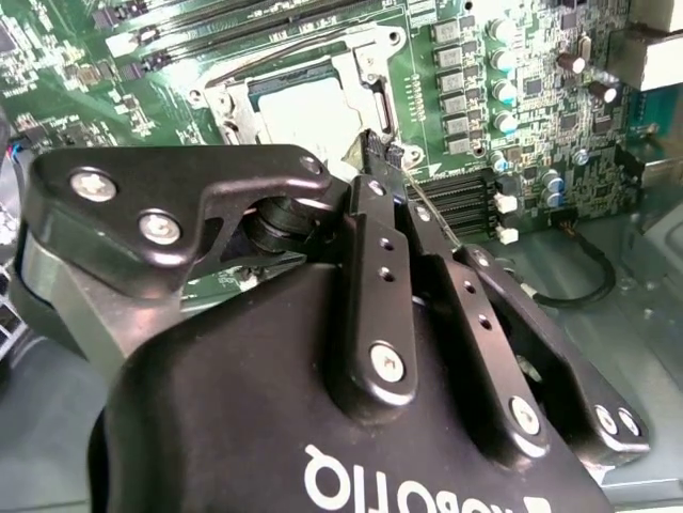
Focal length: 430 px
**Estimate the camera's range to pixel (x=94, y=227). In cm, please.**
About 6.8 cm.

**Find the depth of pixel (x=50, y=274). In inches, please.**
2.9 in, roughly.

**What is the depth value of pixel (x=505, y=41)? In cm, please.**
Its depth is about 17.8 cm.

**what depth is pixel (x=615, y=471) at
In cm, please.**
Somewhere near 14.0 cm.

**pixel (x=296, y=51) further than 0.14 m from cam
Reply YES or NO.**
YES.

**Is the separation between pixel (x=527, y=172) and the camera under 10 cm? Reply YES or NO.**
NO.

